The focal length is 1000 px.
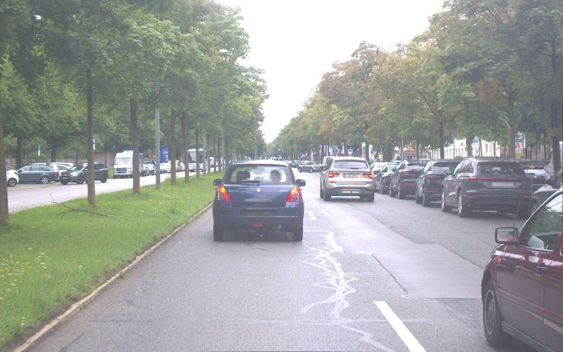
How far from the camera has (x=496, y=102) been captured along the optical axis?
3364 centimetres

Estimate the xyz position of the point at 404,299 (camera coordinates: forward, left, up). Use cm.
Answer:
(1112, -139, -139)

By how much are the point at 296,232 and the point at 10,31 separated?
6.56 m

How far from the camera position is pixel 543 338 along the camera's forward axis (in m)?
6.76

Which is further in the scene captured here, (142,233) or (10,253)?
(142,233)

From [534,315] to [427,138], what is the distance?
47.7 meters

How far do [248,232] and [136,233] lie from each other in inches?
80.5

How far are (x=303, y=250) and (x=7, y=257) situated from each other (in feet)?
18.5

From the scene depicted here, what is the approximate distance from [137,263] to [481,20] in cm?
1539

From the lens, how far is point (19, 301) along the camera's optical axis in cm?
905

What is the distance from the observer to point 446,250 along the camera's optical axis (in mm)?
17302

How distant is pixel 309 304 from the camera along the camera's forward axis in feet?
35.3

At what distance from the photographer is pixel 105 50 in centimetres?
2295

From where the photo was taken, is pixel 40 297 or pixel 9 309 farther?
pixel 40 297

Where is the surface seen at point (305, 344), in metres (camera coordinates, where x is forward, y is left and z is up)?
(8.28, -0.22, -1.41)

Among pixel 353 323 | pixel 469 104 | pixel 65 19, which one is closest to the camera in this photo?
pixel 353 323

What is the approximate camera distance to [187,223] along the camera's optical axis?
21.3 metres

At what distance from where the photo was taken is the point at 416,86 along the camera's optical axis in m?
45.0

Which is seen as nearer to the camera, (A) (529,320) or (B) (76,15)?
(A) (529,320)

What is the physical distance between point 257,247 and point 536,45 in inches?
435

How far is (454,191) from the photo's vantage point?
29.8m

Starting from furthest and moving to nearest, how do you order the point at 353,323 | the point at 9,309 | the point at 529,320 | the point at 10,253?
the point at 10,253, the point at 353,323, the point at 9,309, the point at 529,320

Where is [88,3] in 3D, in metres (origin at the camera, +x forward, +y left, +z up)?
(19.91, 3.79, 3.32)
